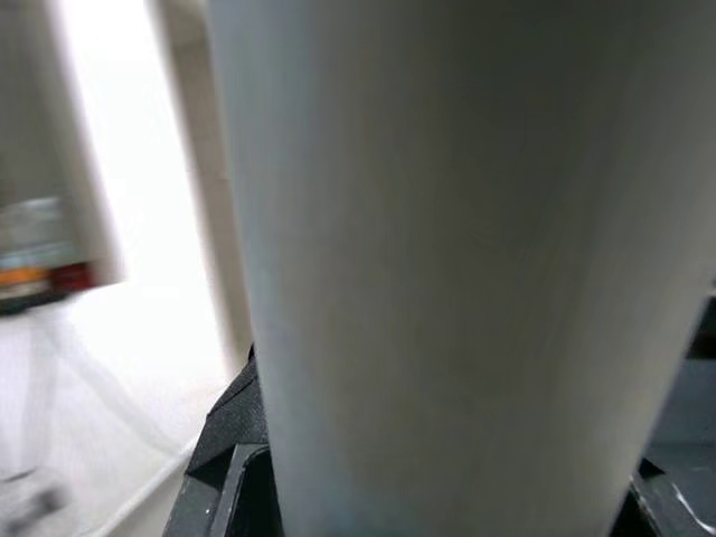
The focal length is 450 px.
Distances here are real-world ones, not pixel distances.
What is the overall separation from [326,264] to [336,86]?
18 mm

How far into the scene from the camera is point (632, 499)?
0.063 metres

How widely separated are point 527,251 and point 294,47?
0.030 meters

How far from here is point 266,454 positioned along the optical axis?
0.218 ft

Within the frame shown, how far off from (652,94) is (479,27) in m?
0.017

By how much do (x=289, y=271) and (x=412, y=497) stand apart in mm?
33

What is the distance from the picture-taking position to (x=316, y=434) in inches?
2.24

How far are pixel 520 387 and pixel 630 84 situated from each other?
31 mm

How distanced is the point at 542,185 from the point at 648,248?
14mm

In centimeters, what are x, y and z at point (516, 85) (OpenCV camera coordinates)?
(1.3, -1.5, 3.8)

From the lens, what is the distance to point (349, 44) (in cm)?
4.1

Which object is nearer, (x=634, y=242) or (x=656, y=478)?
(x=634, y=242)

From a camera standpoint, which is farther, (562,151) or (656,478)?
(656,478)

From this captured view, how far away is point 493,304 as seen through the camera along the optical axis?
4.6 centimetres

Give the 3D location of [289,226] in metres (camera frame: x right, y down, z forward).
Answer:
(-0.008, -0.004, 0.049)

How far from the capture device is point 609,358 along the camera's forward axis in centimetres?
4.9

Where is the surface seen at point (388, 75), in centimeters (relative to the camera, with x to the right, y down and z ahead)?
(0.3, -1.7, 4.1)

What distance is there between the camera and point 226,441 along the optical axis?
6.9 cm

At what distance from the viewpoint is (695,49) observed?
0.129 feet

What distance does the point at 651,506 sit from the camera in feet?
0.202

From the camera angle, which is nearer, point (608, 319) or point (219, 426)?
point (608, 319)
